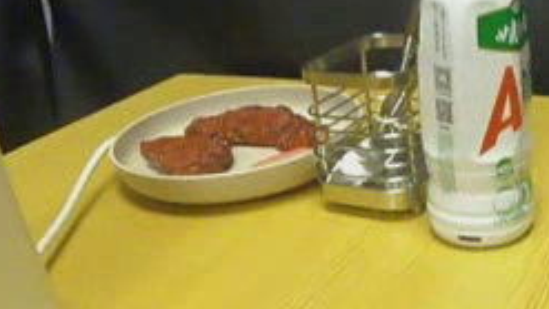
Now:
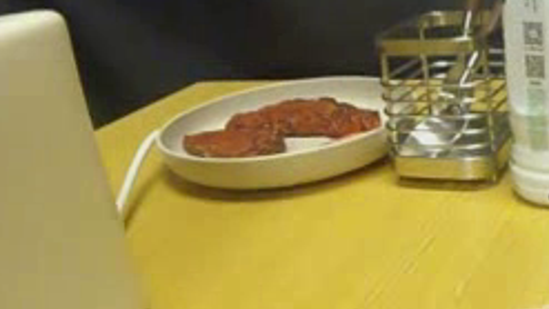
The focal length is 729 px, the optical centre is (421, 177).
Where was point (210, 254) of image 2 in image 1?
[136, 268]
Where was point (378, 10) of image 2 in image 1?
[348, 15]
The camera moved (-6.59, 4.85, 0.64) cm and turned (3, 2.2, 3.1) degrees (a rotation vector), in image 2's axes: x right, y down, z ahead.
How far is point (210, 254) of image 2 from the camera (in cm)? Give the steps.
Same point in image 1: (136, 268)
Lens distortion: too large to triangulate
Estimated depth ≈ 40.1 cm
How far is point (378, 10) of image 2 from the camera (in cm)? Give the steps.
Same point in image 1: (348, 15)
Lens distortion: too large to triangulate
Estimated depth ≈ 77.9 cm
